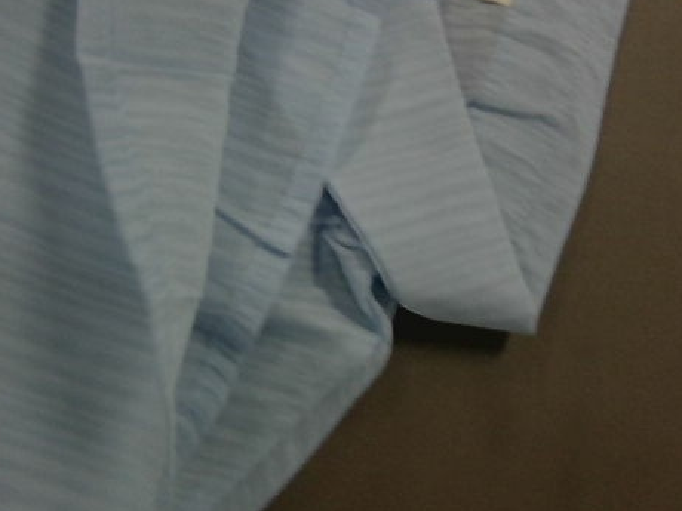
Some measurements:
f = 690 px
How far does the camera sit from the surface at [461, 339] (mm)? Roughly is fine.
~195 mm

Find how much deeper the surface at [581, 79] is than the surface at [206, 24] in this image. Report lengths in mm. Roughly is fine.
~32 mm

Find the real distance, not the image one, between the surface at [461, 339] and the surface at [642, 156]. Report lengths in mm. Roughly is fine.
~90 mm

